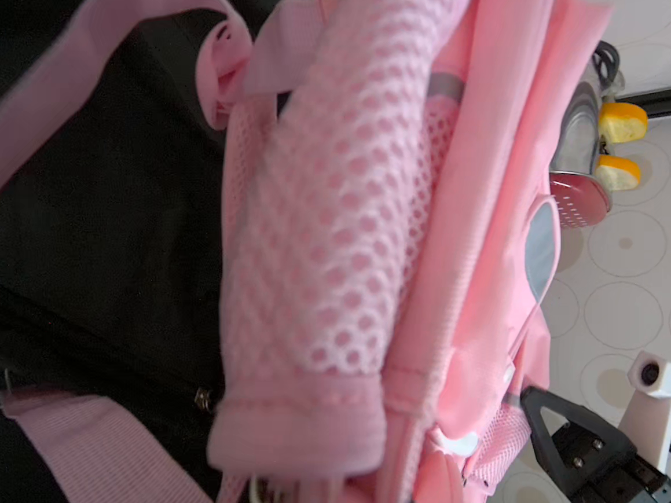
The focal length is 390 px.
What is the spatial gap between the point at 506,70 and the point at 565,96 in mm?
43

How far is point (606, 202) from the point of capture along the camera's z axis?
516 mm

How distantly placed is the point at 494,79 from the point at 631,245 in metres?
0.753

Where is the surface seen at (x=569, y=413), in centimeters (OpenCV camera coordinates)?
(19.0, 12.4, 31.8)

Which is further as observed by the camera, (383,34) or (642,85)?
(642,85)

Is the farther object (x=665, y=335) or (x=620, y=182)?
(x=665, y=335)

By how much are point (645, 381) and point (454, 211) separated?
36.3cm

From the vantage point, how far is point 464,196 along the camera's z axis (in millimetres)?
69

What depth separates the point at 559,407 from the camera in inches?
12.54

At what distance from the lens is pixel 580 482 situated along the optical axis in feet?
0.993

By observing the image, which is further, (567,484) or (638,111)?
(638,111)

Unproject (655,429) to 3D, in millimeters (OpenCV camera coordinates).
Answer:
(253, 133, 311)

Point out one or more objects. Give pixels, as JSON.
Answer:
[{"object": "mesh shoulder strap", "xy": [333, 187]}]

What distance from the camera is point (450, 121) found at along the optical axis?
0.240 ft

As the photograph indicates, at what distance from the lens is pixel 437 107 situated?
7.3 centimetres

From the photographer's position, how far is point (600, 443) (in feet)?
1.006

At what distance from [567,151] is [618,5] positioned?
0.632 feet

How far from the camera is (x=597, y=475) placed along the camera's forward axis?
0.299 m
